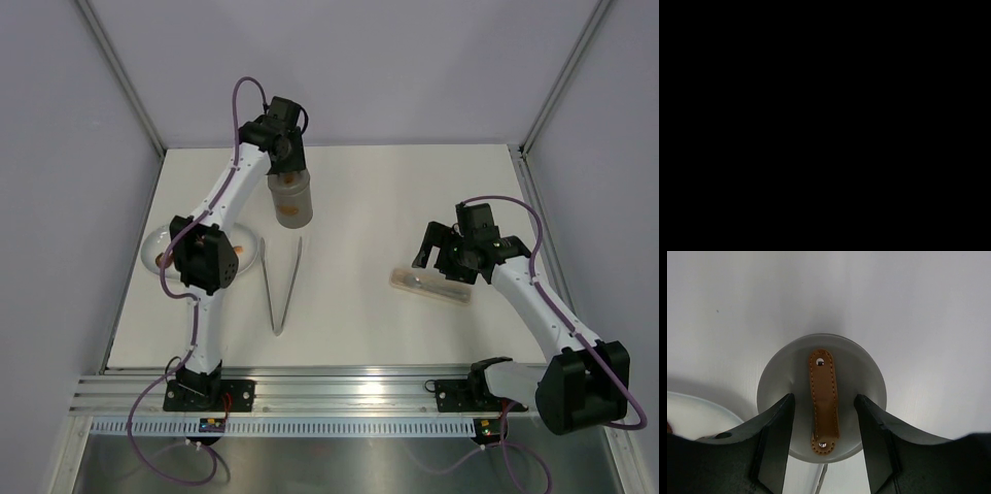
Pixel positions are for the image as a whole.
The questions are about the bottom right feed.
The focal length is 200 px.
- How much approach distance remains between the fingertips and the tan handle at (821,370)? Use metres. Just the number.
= 0.014
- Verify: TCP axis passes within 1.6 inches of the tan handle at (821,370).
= yep
